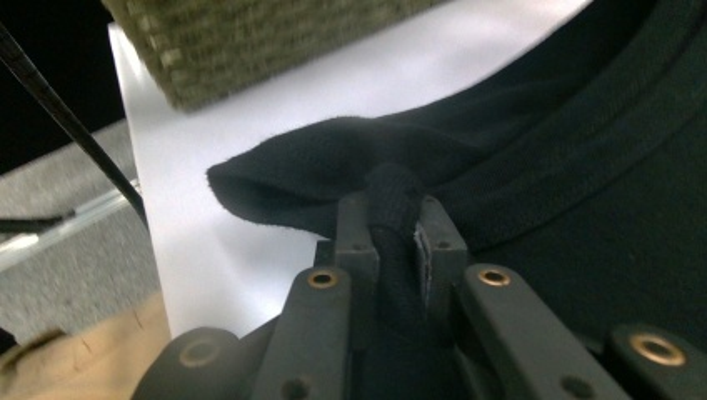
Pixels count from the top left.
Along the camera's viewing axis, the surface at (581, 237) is 13.0 cm out.
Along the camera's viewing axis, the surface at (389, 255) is 9.4 cm out.
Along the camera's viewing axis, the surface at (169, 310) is 14.7 cm out.
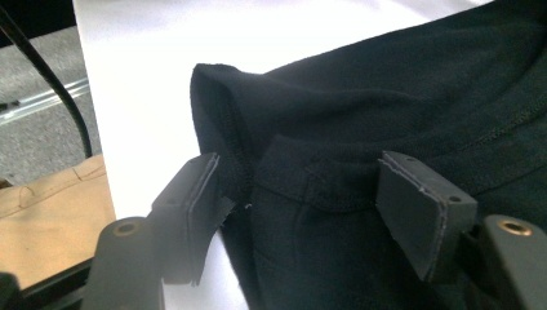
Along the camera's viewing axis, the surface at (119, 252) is 6.2 cm out.
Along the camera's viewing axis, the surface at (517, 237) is 6.4 cm out.
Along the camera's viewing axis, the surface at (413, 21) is 17.7 cm out.
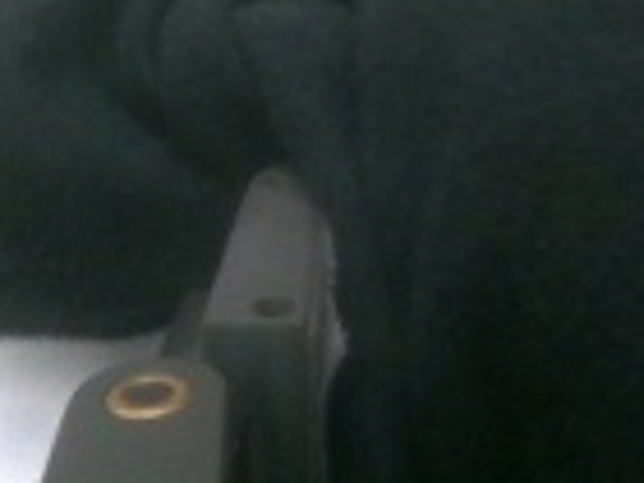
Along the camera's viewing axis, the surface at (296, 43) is 10.0 cm out.
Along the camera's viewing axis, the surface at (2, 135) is 10.8 cm out.
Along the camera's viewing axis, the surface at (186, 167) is 11.1 cm out.
